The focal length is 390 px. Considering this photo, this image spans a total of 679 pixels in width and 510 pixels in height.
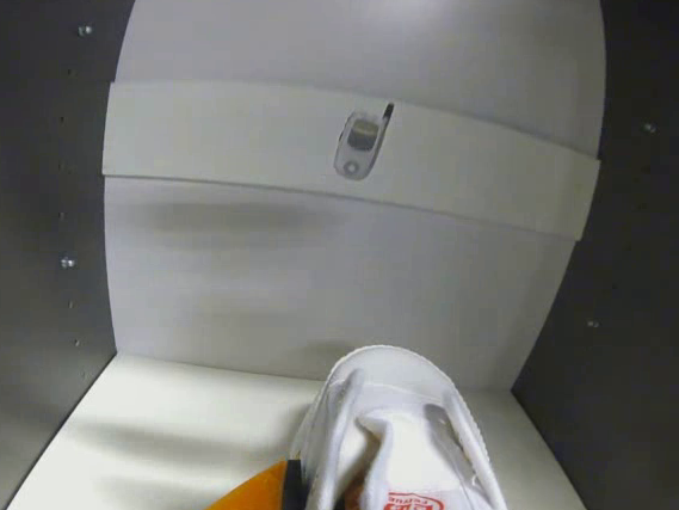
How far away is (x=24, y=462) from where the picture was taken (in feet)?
0.419

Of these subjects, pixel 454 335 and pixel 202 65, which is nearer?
pixel 202 65

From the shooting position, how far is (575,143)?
235 mm

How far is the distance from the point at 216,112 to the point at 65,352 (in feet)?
0.623

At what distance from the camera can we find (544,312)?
0.279 metres

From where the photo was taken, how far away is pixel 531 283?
0.880ft

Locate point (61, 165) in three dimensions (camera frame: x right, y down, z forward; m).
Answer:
(-0.148, -0.061, 0.169)

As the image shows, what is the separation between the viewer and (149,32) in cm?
18.8

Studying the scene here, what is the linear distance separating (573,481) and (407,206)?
0.814 feet

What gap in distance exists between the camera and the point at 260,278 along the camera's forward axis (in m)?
0.251

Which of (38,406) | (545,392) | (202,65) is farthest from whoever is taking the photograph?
(545,392)

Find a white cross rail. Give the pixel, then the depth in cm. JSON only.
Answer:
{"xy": [260, 143], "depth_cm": 22.0}

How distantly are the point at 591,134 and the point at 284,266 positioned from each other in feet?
0.817

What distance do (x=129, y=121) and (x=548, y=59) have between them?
0.282 metres

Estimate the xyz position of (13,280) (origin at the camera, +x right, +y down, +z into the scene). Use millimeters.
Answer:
(-154, 8, 139)

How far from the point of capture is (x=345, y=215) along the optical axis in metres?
0.240

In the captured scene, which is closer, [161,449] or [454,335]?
[161,449]

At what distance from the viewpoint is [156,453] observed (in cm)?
18.1

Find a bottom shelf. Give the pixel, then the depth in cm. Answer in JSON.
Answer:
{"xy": [140, 471], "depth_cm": 16.3}

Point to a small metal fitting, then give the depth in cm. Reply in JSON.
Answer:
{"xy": [360, 143], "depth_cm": 22.4}

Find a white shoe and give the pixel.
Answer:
[408,447]
